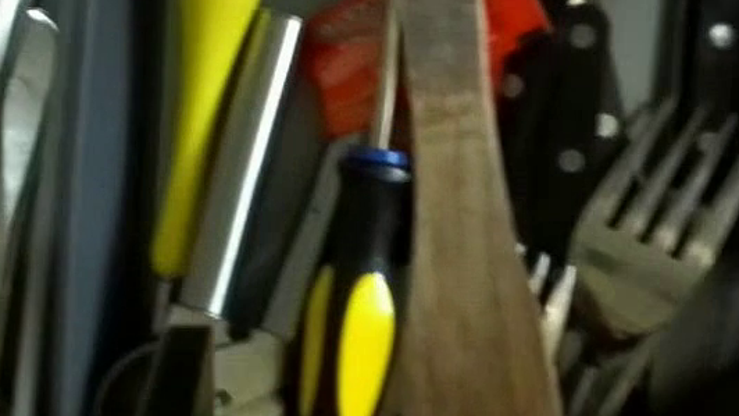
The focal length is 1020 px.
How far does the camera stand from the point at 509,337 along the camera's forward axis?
31.7 cm

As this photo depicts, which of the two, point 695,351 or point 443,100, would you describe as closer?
point 443,100

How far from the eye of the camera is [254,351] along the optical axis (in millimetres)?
331

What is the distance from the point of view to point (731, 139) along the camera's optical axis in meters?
0.33

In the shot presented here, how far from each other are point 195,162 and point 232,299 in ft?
0.15

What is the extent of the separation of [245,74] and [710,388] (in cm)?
19.2

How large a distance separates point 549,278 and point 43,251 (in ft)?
0.54

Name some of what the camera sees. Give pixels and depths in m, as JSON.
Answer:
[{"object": "black-and-yellow-handled screwdriver", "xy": [353, 324], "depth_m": 0.309}, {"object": "wooden spatula", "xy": [481, 309], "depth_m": 0.317}]

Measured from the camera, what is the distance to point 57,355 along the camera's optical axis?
32.2 centimetres

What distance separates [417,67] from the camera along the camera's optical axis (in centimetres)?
31.3

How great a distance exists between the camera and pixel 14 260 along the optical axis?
0.34 meters

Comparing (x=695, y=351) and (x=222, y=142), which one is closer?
(x=222, y=142)

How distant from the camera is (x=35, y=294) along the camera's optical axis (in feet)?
1.06

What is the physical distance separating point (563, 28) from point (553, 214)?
59 millimetres

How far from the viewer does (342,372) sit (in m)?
0.31

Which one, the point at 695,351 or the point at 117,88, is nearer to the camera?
the point at 117,88

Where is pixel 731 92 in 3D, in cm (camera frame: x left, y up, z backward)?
(-11.4, 3.6, -33.7)

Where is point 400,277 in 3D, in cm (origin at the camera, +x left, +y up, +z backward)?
(-0.9, -2.2, -31.9)
